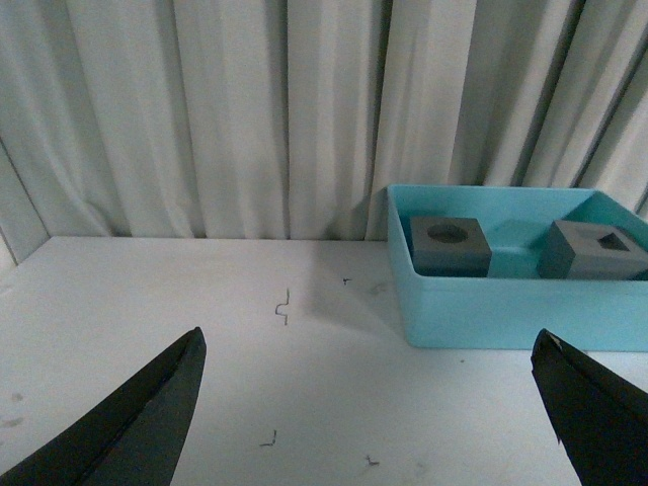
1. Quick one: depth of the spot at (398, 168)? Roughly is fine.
That's 58 centimeters.
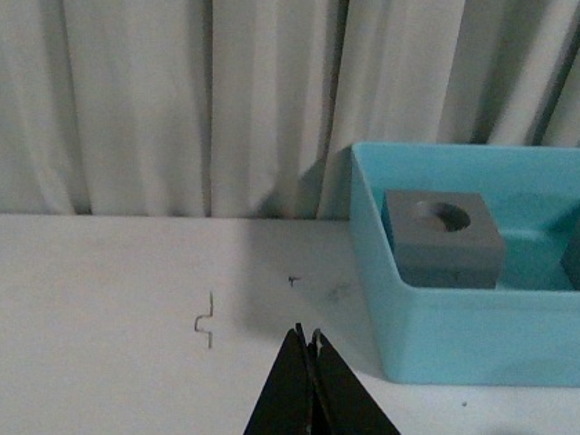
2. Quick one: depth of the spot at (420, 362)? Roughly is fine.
That's 43 centimeters.
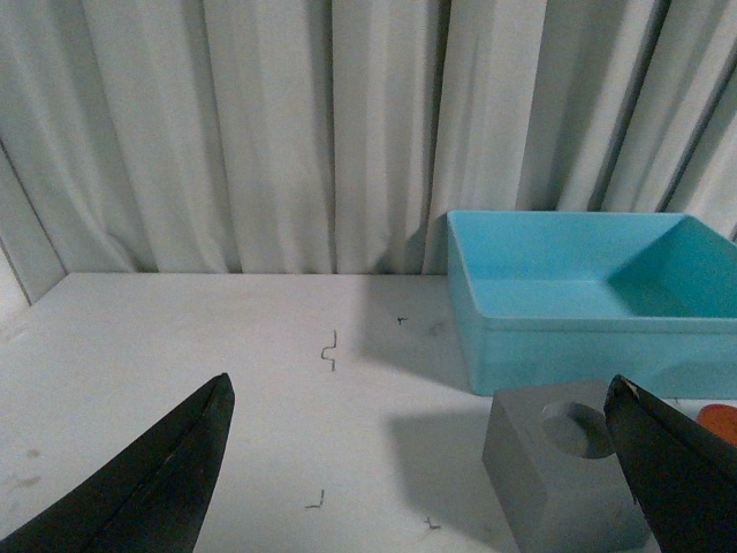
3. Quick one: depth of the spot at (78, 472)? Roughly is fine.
That's 38 centimeters.
